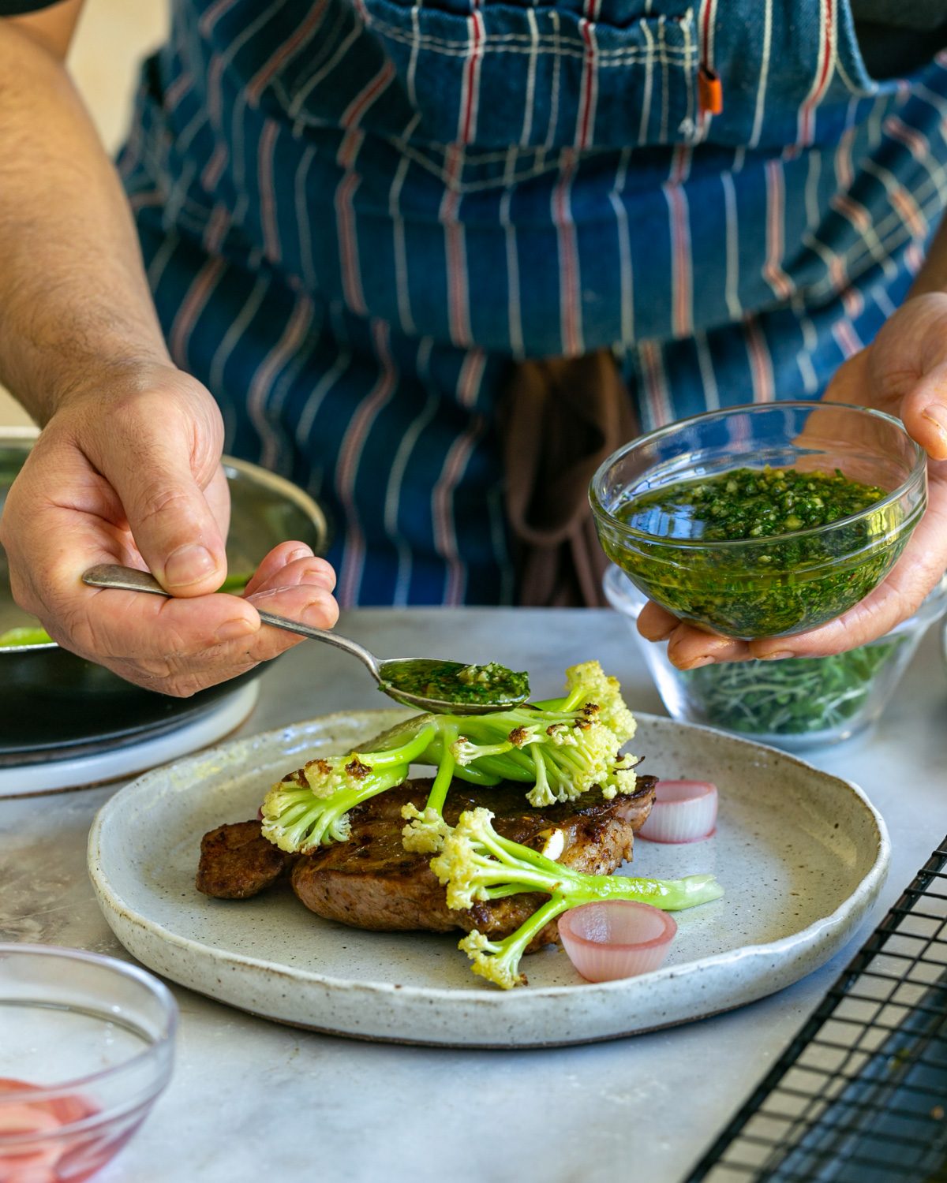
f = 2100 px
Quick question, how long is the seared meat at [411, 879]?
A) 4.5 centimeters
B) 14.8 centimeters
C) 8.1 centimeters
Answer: B)
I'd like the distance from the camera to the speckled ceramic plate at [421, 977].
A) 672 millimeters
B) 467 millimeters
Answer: A)
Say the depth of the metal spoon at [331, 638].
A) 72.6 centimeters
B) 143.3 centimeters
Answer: A)
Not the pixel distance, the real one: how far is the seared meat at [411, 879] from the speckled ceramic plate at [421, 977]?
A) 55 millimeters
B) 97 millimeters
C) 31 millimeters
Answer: C)
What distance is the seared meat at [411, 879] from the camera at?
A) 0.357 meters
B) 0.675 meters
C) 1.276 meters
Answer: B)
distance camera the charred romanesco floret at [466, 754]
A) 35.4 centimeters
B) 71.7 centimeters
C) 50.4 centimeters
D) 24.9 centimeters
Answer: B)
